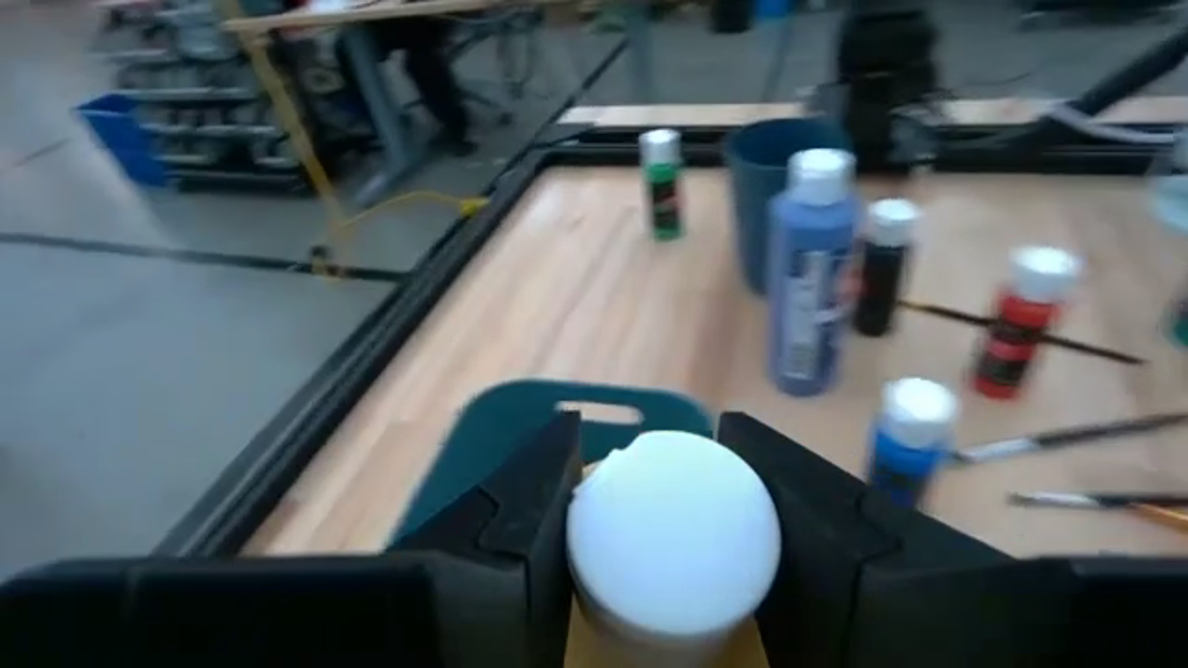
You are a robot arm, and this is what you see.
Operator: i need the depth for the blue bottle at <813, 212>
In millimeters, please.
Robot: 330
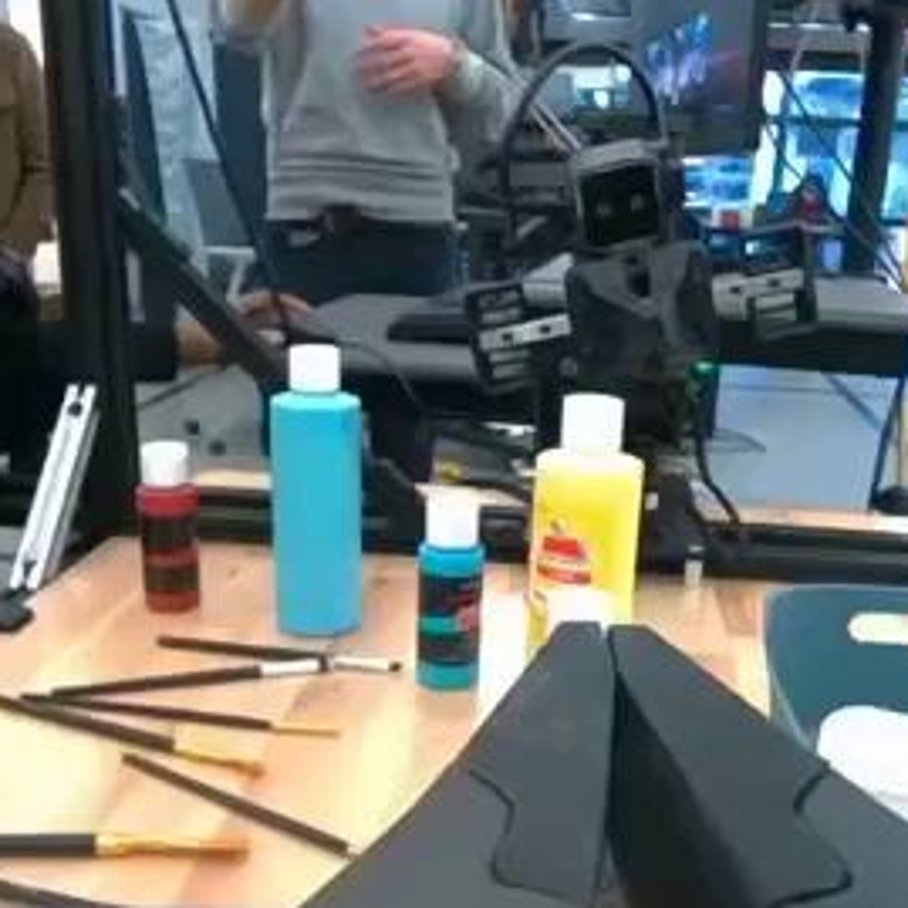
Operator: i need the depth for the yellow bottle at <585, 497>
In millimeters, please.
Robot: 487
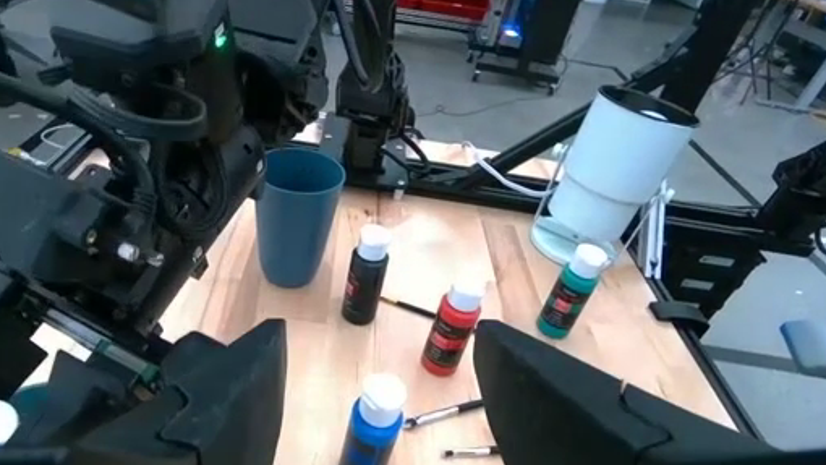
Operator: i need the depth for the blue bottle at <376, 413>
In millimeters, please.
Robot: 323
